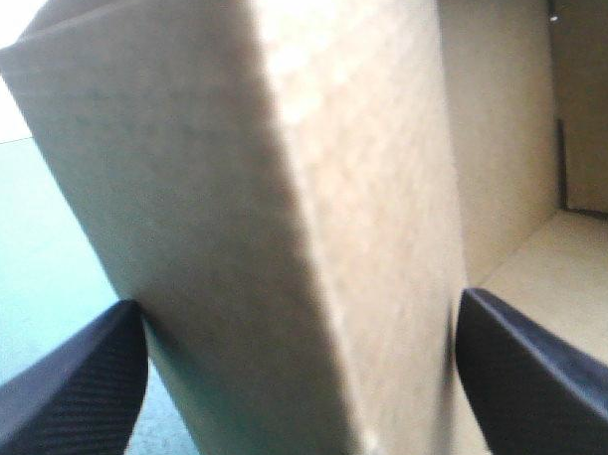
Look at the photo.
**Question:** Compare the depth of point (58, 276) and point (601, 413). Which is farther? Tell me briefly.
**Answer:** Probably point (58, 276).

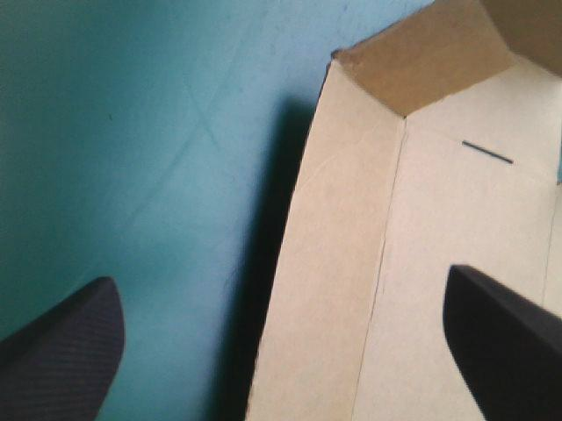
**Question:** Compare the depth of point (75, 187) and point (300, 115). Which is farther? Tell me briefly.
**Answer:** Probably point (300, 115).

